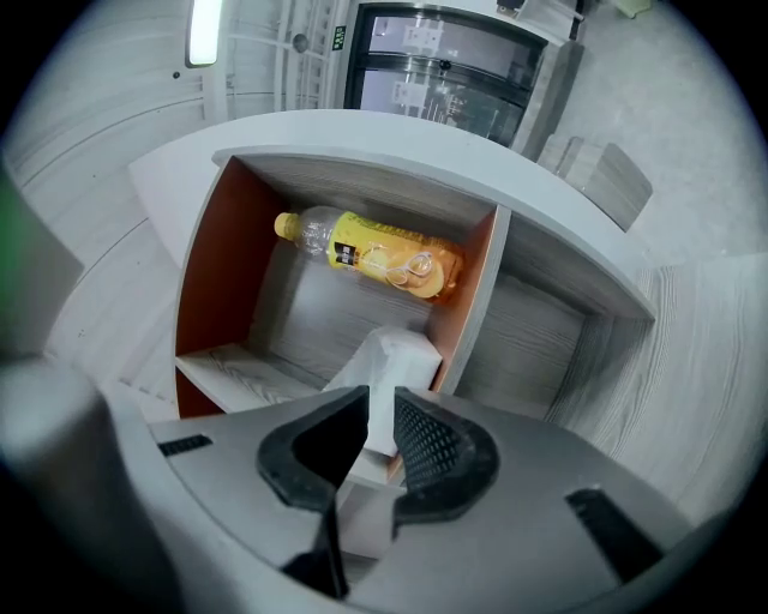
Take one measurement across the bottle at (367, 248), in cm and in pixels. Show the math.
Physical size ≈ 4.9 cm
Opposite edges: (359, 271), (376, 223)
Size in pixels = √((376 - 359)² + (271 - 223)²) = 51 px
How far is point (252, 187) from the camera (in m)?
0.176
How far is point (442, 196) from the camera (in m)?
0.127
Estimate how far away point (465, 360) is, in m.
0.111
